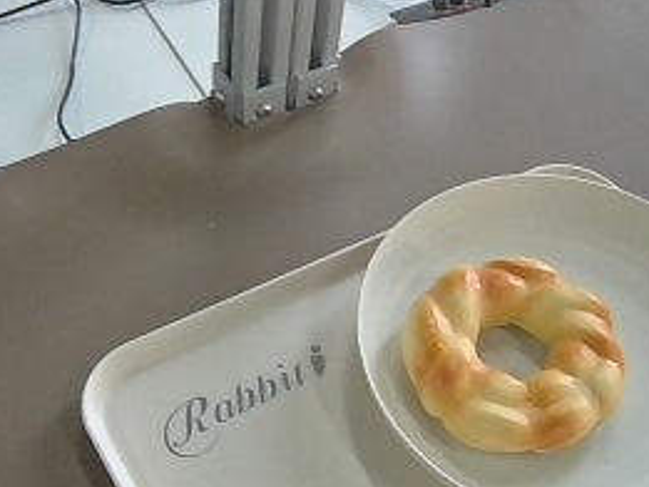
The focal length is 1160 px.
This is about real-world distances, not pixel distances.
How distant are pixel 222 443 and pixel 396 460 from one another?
7.9 centimetres

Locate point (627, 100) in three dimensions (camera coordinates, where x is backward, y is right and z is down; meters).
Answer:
(-0.685, 0.180, -0.085)

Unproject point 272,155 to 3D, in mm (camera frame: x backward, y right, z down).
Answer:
(-633, -28, -48)

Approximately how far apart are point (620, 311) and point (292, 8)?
0.227 m

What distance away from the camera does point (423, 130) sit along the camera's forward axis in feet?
2.149

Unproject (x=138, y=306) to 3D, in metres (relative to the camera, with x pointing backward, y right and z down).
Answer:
(-0.565, -0.091, 0.031)

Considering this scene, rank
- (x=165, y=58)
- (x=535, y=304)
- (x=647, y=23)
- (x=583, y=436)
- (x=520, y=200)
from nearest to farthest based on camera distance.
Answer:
(x=583, y=436)
(x=535, y=304)
(x=520, y=200)
(x=647, y=23)
(x=165, y=58)

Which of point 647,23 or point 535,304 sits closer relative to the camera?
point 535,304

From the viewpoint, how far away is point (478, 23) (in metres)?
0.717

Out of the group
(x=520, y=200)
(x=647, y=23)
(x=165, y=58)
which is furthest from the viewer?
(x=165, y=58)

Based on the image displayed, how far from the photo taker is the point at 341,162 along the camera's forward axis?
0.635 m

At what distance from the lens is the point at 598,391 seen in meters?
0.518

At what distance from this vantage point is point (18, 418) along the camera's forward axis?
523 millimetres

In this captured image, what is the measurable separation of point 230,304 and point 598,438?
0.603 feet

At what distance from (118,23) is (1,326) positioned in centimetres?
35.9

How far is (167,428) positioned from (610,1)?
0.411 metres

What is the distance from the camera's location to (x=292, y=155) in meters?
0.634

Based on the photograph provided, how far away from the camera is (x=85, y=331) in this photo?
0.554 meters

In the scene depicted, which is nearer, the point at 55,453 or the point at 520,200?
the point at 55,453

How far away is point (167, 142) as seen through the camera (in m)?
0.633

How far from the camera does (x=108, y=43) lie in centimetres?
83.7

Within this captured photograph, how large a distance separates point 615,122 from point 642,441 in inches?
8.50

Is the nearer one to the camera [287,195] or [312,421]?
[312,421]
